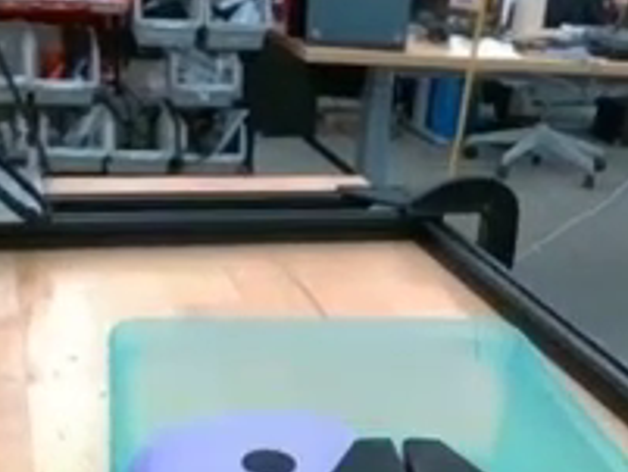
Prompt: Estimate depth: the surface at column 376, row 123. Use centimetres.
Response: Looks like 273.6 centimetres.

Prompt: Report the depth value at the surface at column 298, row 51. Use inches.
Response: I'd say 90.2 inches.

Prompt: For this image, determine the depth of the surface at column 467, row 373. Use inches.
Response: Depth: 23.1 inches.

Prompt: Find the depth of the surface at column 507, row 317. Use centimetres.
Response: The surface at column 507, row 317 sits about 66.5 centimetres away.

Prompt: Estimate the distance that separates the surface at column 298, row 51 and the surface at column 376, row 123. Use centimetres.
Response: Roughly 50.0 centimetres in a straight line.

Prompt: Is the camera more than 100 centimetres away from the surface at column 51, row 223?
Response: no

